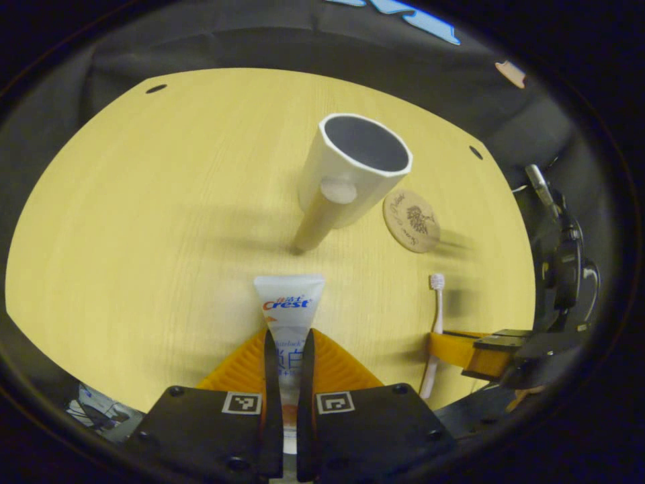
Input: Depth reading at the spot at <219, 340> in m?
Output: Approximately 0.154 m.
Input: If I drew a straight line from the spot at <219, 340> to the spot at <319, 356>, how long would it be in m?
Output: Approximately 0.102 m.
Input: Camera distance of the spot at <245, 317> in m?
Output: Approximately 0.169 m.
Input: What is the distance between the camera and the spot at <136, 248> in m?
Output: Approximately 0.160 m.
Input: which is deeper the spot at <319, 356> or the spot at <175, 128>
Output: The spot at <175, 128>.
Input: camera to the spot at <366, 262> distance pls
Report lengths in m.
Output: Approximately 0.220 m.
Input: Find the distance between the spot at <361, 315> and the camera. Report lengths in m.
Output: Approximately 0.196 m.
Input: Say how far the spot at <245, 317> is from the spot at <175, 128>. Report lengths in m.
Output: Approximately 0.343 m.
